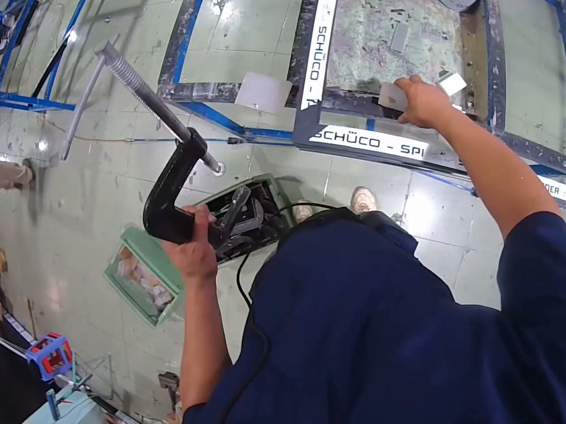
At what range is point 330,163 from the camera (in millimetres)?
1400

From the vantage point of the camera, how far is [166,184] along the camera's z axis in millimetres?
317

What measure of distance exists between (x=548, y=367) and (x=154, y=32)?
2.209 metres

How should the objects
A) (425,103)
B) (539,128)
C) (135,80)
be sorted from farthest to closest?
1. (539,128)
2. (425,103)
3. (135,80)

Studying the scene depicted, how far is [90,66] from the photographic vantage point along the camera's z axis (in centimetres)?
167.6

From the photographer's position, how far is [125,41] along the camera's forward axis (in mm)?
1571

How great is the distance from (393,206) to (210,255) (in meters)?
1.160

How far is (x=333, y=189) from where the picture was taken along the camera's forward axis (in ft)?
4.630

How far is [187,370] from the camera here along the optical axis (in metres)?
0.396

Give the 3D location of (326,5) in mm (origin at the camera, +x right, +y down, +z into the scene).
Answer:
(73, -402, 446)

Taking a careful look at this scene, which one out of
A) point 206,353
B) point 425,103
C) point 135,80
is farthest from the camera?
point 425,103

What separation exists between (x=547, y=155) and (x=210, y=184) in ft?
4.842

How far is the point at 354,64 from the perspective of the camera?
0.658 metres

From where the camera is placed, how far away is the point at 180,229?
379 millimetres

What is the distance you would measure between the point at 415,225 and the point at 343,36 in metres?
1.026

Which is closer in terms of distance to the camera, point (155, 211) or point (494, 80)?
point (155, 211)

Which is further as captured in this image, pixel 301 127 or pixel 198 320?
pixel 301 127

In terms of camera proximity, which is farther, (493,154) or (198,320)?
(198,320)

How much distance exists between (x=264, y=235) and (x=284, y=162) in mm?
384

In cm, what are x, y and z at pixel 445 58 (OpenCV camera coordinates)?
(43.2, -42.9, 61.0)

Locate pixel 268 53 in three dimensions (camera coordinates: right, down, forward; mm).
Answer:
(-98, -873, 1411)

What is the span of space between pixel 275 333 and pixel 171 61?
0.689 metres

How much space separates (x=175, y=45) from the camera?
2.064ft
